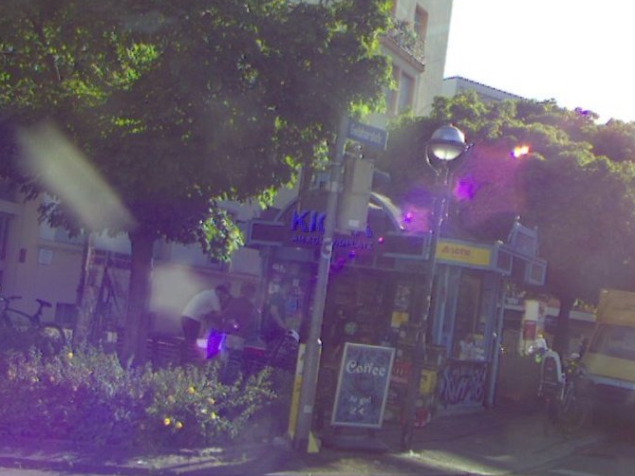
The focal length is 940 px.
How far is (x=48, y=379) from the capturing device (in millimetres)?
8923

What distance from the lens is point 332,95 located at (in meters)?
9.83

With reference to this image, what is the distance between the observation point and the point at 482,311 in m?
17.1

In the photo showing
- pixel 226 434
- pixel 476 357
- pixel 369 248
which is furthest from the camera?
pixel 476 357

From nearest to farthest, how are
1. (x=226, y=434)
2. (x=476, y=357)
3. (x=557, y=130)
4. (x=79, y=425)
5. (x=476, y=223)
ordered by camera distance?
(x=79, y=425) → (x=226, y=434) → (x=476, y=357) → (x=476, y=223) → (x=557, y=130)

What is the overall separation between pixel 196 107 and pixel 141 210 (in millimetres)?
1197

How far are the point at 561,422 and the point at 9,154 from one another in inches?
397

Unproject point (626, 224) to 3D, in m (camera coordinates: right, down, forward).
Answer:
(6.50, -0.25, 20.07)

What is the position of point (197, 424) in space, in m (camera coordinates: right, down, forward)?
(-1.18, 1.76, 9.05)

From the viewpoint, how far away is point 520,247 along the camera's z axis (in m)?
15.8

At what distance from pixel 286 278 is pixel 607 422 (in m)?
6.79

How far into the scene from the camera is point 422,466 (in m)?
10.3

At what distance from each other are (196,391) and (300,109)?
9.69 feet

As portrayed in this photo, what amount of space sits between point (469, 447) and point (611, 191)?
851cm

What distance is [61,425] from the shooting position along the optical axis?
837 cm

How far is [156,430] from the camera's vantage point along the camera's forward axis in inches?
339

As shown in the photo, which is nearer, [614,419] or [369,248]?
[369,248]

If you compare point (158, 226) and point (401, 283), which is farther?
point (401, 283)

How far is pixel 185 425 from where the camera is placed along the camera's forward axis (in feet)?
29.3

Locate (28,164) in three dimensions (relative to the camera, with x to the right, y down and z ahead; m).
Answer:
(-3.06, -0.74, 9.84)

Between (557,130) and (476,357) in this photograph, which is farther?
(557,130)

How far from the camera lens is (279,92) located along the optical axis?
9.25 m

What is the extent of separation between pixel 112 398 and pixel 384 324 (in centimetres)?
798
